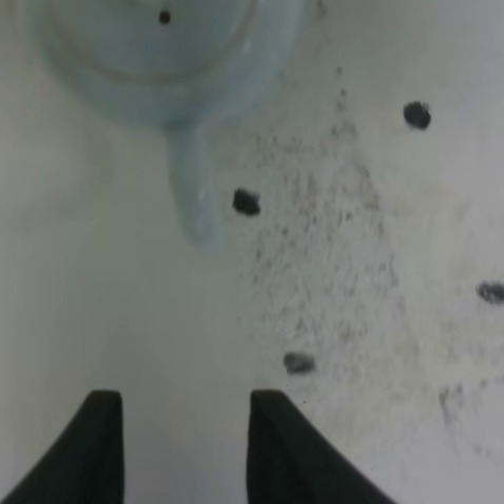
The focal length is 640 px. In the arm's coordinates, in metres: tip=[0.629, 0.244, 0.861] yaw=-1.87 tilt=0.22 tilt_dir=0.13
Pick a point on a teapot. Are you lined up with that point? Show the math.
Teapot: pixel (169, 62)
Spot straight below the gripper: (211, 280)
Offset right in the picture ≈ -0.015 m
Offset up in the picture ≈ 0.075 m
Picture right, in the arm's axes = (cos(yaw), sin(yaw)) = (cos(-1.87), sin(-1.87)) = (-0.295, -0.956)
Picture up, in the arm's axes = (-sin(yaw), cos(yaw)) = (0.956, -0.295)
Move = offset right * picture right + offset up * picture up = -0.015 * (-0.295, -0.956) + 0.075 * (0.956, -0.295) = (0.076, -0.008) m
Target = tip + move = (0.629, 0.244) + (0.076, -0.008) = (0.705, 0.236) m
Length of the move = sqrt(0.076^2 + (-0.008)^2) = 0.076 m
Lined up (within 0.02 m)? 0.076 >= 0.02, so no
